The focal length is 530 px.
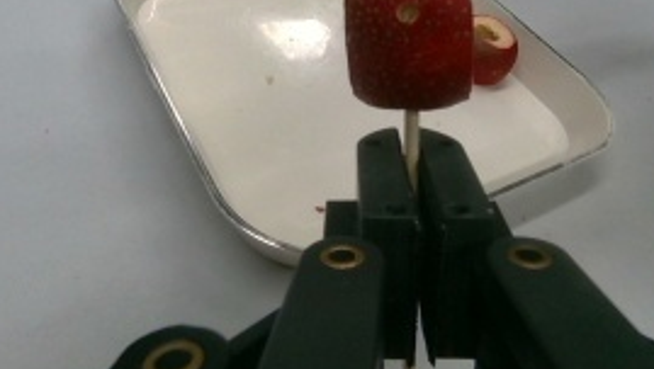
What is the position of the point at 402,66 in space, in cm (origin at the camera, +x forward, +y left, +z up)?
(7.7, -1.1, 1.8)

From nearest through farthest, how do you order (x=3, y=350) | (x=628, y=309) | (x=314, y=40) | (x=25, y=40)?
(x=3, y=350) → (x=628, y=309) → (x=25, y=40) → (x=314, y=40)

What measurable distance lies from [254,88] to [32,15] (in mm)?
84

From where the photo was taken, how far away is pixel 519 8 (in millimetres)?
264

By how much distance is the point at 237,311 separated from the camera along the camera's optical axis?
0.437ft

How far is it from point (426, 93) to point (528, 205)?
11.1cm

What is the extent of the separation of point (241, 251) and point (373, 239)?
7.5 centimetres

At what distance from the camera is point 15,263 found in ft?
0.428

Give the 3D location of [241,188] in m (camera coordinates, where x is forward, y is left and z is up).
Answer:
(0.155, 0.024, -0.001)

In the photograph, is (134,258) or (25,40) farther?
(25,40)

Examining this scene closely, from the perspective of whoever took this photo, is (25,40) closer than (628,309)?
No

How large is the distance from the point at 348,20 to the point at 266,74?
0.365 ft

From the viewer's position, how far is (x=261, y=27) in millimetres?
204

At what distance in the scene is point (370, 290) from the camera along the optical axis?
0.064 m

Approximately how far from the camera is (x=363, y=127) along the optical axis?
179 millimetres

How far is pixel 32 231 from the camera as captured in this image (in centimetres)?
13.6

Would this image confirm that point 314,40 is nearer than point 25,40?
No

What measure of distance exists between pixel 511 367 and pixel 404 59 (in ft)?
0.146

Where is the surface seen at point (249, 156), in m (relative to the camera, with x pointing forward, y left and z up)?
(0.163, 0.024, 0.009)

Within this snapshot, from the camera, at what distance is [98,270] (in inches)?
5.24

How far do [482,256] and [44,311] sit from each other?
10.2 centimetres

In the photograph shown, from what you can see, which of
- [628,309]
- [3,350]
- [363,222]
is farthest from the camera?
[628,309]

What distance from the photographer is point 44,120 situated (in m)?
0.159
